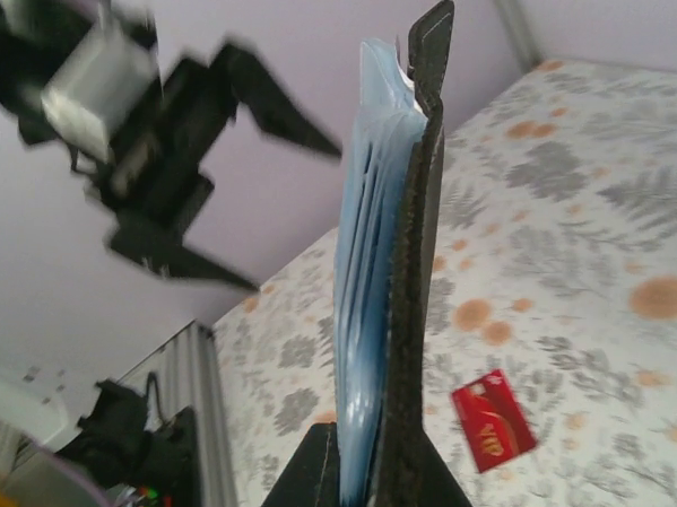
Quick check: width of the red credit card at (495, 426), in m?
about 0.052 m
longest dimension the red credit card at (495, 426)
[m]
about 0.077 m
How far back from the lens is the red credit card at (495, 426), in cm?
about 41.0 cm
